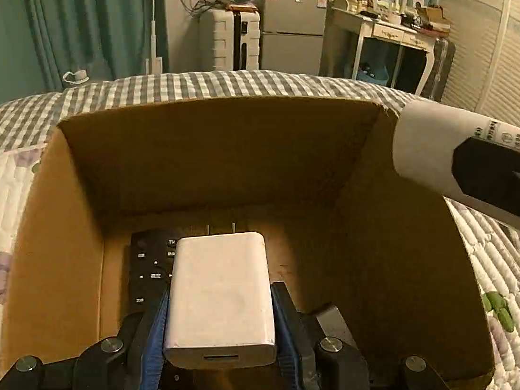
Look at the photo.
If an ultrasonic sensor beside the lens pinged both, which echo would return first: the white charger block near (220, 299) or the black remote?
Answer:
the white charger block
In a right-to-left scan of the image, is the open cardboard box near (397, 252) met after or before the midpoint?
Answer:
before
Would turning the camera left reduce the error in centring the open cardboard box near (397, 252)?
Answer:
no
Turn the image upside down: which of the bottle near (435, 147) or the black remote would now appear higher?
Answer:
the black remote
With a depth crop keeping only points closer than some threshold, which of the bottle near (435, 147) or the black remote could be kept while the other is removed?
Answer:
the bottle
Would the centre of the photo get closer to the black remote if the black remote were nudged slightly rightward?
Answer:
yes
